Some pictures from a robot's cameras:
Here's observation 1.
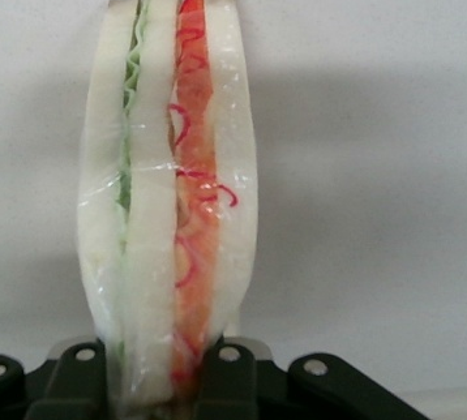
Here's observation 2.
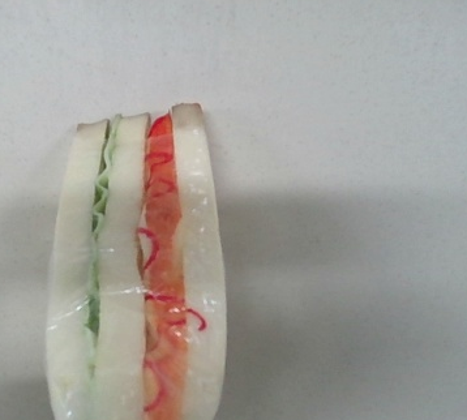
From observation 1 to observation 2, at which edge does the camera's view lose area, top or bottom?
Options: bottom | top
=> bottom
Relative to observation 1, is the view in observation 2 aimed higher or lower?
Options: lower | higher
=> higher
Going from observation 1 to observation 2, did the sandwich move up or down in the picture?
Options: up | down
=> down
